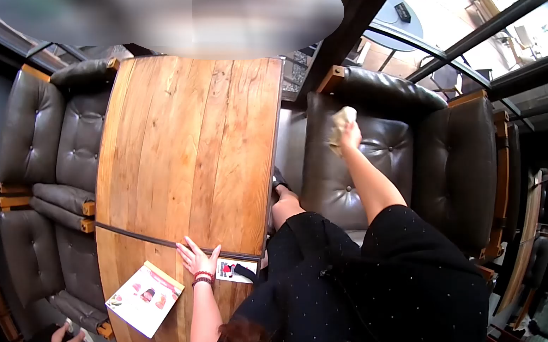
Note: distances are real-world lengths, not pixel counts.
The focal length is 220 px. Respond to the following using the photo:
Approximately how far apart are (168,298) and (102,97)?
3.531ft

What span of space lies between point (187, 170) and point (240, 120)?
0.687ft

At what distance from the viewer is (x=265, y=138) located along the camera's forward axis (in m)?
0.61

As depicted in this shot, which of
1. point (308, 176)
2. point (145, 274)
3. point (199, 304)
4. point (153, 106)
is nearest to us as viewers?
point (199, 304)

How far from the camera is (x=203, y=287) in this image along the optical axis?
44.9cm

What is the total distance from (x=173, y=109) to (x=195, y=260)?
0.45m

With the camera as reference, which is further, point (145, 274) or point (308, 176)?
point (308, 176)

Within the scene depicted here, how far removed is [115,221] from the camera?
0.56 metres

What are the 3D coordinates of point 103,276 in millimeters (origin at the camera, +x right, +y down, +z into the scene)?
(-644, 404, 560)

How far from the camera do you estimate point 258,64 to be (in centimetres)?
61.6

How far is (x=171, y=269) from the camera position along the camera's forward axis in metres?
0.58

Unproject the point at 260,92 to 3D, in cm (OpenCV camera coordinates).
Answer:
(-3.8, -23.2, 61.5)

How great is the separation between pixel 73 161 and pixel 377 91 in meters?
1.46

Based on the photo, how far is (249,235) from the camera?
599mm

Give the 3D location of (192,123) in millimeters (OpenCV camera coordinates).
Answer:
(-239, -141, 599)

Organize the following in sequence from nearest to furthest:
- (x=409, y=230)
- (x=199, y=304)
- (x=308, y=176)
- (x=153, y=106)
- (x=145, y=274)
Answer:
(x=409, y=230) < (x=199, y=304) < (x=145, y=274) < (x=153, y=106) < (x=308, y=176)

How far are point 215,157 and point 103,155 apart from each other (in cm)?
41.6

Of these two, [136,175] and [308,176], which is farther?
[308,176]

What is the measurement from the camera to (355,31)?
1.685 feet

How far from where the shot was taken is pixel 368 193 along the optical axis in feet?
1.36

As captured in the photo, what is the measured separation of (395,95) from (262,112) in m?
0.58

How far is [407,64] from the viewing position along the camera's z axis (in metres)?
1.56

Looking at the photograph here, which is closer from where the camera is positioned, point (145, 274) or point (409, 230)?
point (409, 230)
